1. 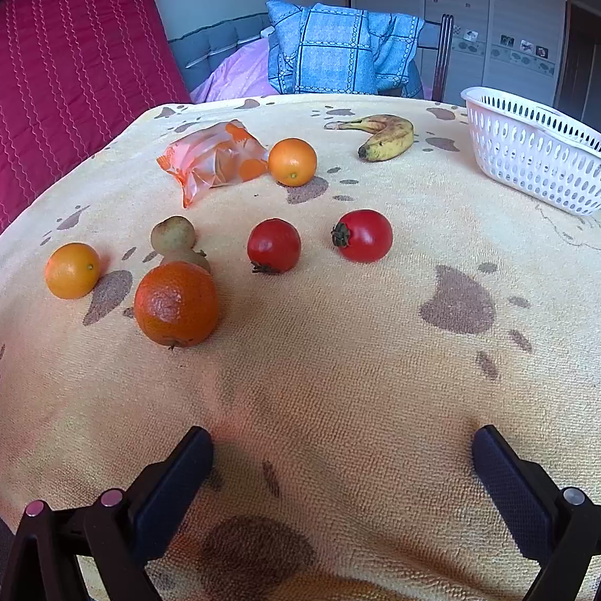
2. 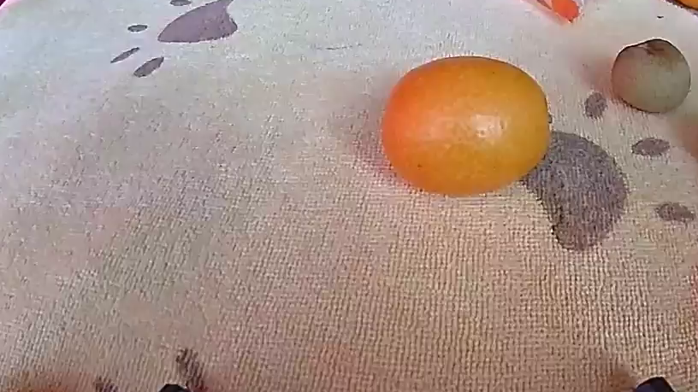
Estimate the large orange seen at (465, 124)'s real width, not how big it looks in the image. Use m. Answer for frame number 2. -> Approx. 0.044 m.
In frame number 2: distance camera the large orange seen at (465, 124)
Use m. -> Approx. 0.126 m.
